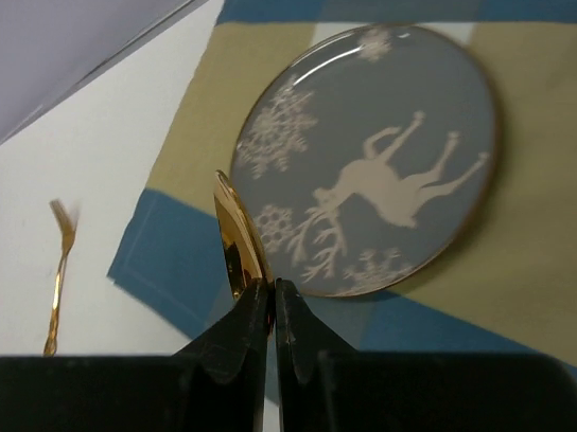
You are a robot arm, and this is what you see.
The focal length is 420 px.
[request] Can you tell if the spot at column 531, row 174 is closer to the camera than the spot at column 203, row 126? Yes or no?
[reply] Yes.
[request] Which is more close to camera, the spot at column 180, row 74 or the spot at column 385, row 13?
[reply] The spot at column 385, row 13.
[request] In this picture, how far from the camera is the spot at column 193, row 169?
[reply] 42.4 centimetres.
[request] Distance from the spot at column 115, row 252 to the spot at column 180, row 74?
[reply] 22.0 centimetres.
[request] What is the Euclidean distance between the spot at column 531, row 174 and the spot at column 193, row 169?
[reply] 29.6 centimetres.
[request] Depth reading at the spot at column 115, row 252?
[reply] 46.7 centimetres.
[request] depth of the spot at column 574, row 82
[reply] 25.7 centimetres.
